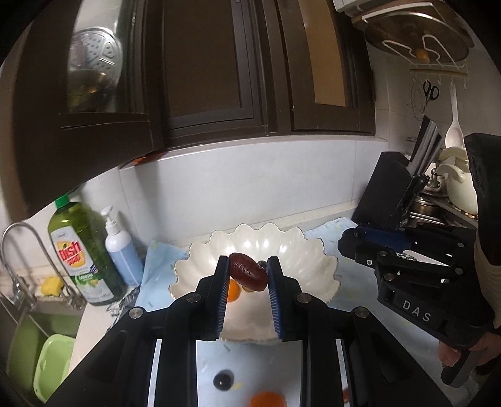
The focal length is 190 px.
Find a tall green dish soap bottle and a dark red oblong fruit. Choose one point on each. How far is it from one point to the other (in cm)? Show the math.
Tall green dish soap bottle: pixel (98, 269), depth ≈ 27.6 cm
Dark red oblong fruit: pixel (246, 271), depth ≈ 11.1 cm
Difference in the image plane ≈ 29.7 cm
Depth difference = 27.6 - 11.1 = 16.5 cm
Total distance = √(difference in the image plane² + depth difference²) = √(29.7² + 16.5²) = 34.0 cm
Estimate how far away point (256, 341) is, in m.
0.192
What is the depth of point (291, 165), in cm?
42.6
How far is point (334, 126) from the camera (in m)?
0.486
